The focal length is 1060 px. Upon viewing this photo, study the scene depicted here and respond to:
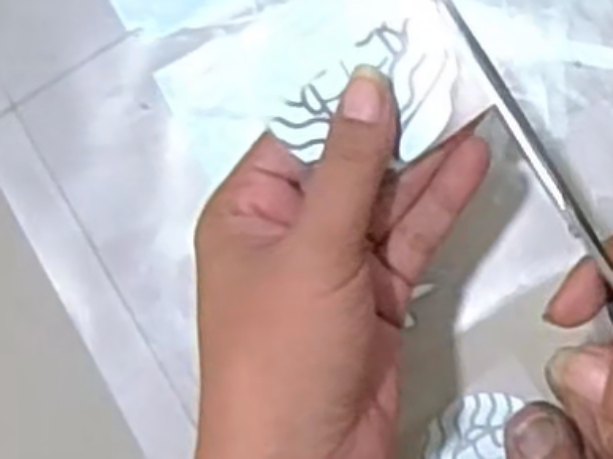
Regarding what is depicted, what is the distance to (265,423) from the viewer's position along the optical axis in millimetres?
333

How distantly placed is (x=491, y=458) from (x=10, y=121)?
11.16 inches

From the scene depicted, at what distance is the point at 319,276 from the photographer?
33.8cm

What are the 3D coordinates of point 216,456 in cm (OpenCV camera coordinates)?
(-2.8, 6.9, 34.1)

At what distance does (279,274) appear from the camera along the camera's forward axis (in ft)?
1.128

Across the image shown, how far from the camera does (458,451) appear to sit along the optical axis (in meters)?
0.506

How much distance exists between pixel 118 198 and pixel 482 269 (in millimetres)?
182

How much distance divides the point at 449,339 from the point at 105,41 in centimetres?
22.3

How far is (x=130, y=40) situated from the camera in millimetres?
528

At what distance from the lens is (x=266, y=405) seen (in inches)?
13.11

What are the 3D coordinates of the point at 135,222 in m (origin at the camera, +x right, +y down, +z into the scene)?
(-0.084, -0.004, 0.532)

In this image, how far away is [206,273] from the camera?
0.367 m

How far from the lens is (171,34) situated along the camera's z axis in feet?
1.721

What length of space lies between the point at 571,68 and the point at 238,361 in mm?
244

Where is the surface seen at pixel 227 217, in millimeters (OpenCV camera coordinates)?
(-27, -5, 370)

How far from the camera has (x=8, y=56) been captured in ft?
1.759
